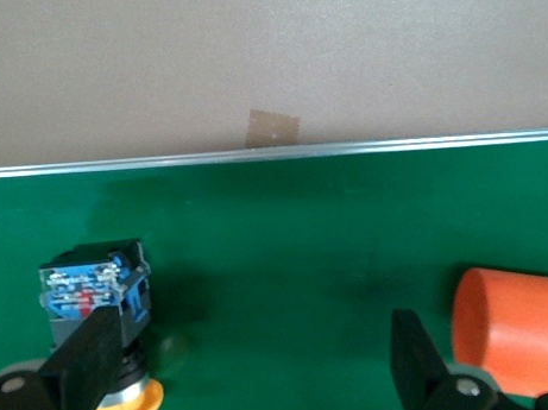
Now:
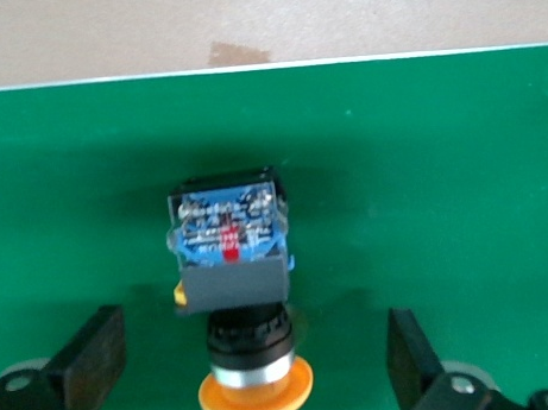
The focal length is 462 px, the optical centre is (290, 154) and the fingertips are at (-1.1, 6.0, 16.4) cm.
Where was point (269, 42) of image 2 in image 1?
[300, 109]
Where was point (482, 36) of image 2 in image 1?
[486, 104]
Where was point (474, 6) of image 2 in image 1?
[482, 79]
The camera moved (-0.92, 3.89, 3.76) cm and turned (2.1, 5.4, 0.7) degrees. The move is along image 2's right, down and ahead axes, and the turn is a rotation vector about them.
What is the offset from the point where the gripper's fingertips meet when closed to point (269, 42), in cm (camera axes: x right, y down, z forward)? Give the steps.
Match in image 1: (300, 109)
Lens distortion: small
Corrected for the turn = (300, 109) rotated by (-2.1, -5.4, -0.7) degrees = (256, 126)
Disparity in y = 126 - 42 = 84 px
Pixels from centre = 126 - 154 = -28 px
Depth = (focal length * move down - pixels from centre * move ahead) / disparity = (462 * 3.89 - (-28) * 3.76) / 84 = (1797.18 - (-105.28)) / 84 = 1902.46 / 84 = 22.6 cm
Right of the camera = (x - centre x) * depth / focal length = (269 - 290) * 22.6 / 462 = -1.0 cm
Down from the camera = (y - centre y) * depth / focal length = (42 - 154) * 22.6 / 462 = -5.5 cm
Offset = (right, down, depth) - fingertips = (-1.0, -5.5, 22.6) - (-1.1, 6.0, 16.4) = (0.1, -11.5, 6.2) cm
Would closing now pinch that exact spot? no
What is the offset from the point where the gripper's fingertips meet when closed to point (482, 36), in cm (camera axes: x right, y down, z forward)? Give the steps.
Match in image 1: (486, 104)
Lens distortion: small
Corrected for the turn = (486, 104) rotated by (-2.1, -5.4, -0.7) degrees = (435, 120)
Disparity in y = 120 - 36 = 84 px
Pixels from centre = 120 - 154 = -34 px
Depth = (focal length * move down - pixels from centre * move ahead) / disparity = (462 * 3.89 - (-34) * 3.76) / 84 = (1797.18 - (-127.84)) / 84 = 1925.02 / 84 = 22.9 cm
Right of the camera = (x - centre x) * depth / focal length = (482 - 290) * 22.9 / 462 = 9.5 cm
Down from the camera = (y - centre y) * depth / focal length = (36 - 154) * 22.9 / 462 = -5.8 cm
Offset = (right, down, depth) - fingertips = (9.5, -5.8, 22.9) - (-1.1, 6.0, 16.4) = (10.6, -11.8, 6.5) cm
Would closing now pinch that exact spot? no
